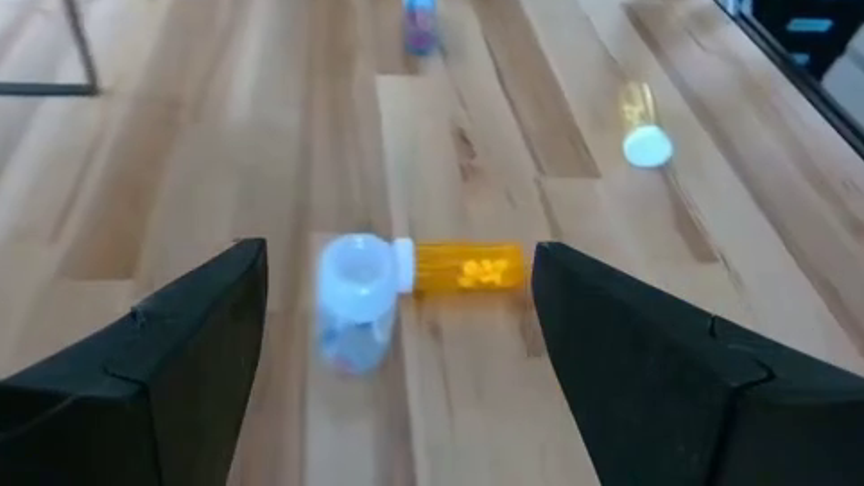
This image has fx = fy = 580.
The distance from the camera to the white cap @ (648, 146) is 14.1 in.
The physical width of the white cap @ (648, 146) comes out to 1.1 in.
